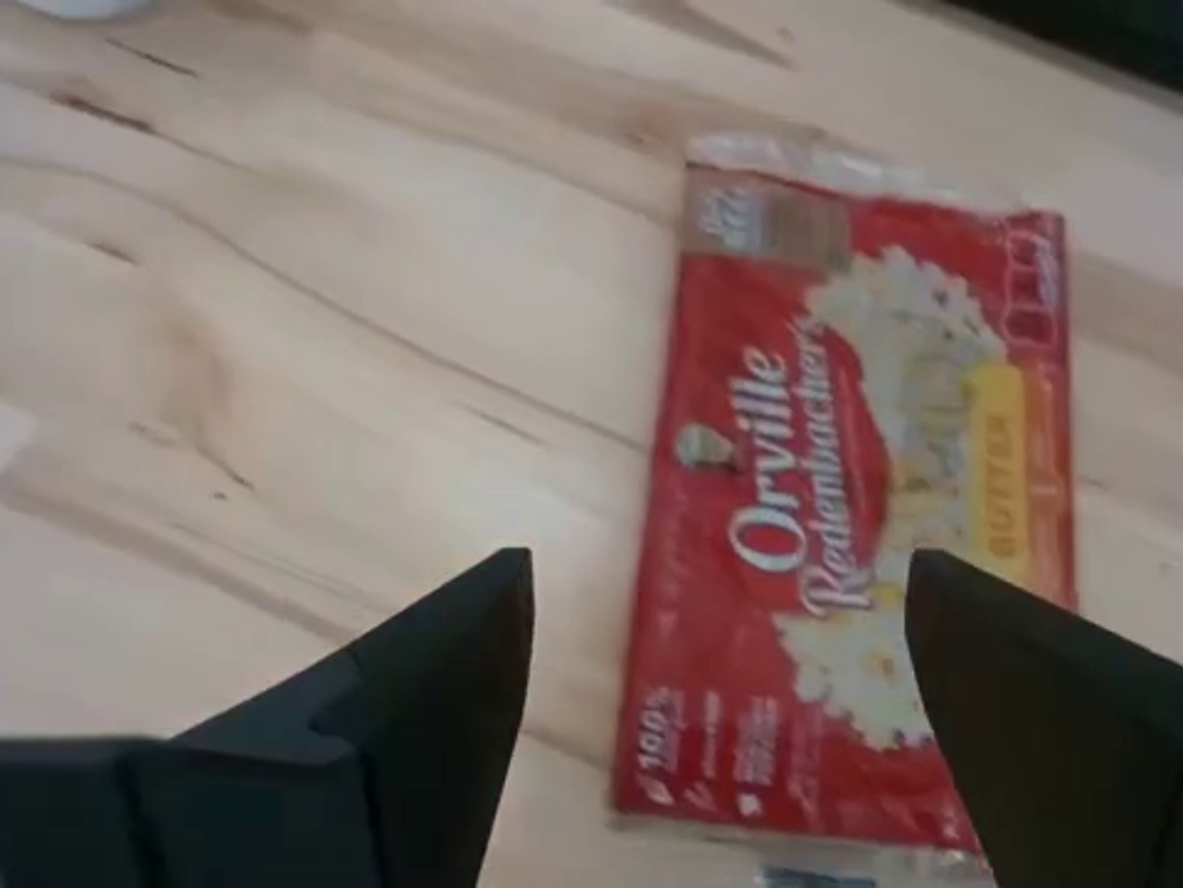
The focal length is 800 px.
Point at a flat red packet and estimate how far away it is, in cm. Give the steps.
Location: (861, 469)
Opposite edges: (826, 837), (907, 184)
Size in pixels = sqrt((907 - 826)^2 + (837 - 184)^2) = 658 px
Physical size ≈ 15.6 cm
Depth = focal length * physical size / size in pixels = 800 * 15.6 / 658 = 19.0 cm
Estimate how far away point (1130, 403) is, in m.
0.188
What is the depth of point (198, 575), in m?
0.174
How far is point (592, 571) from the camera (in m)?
0.175
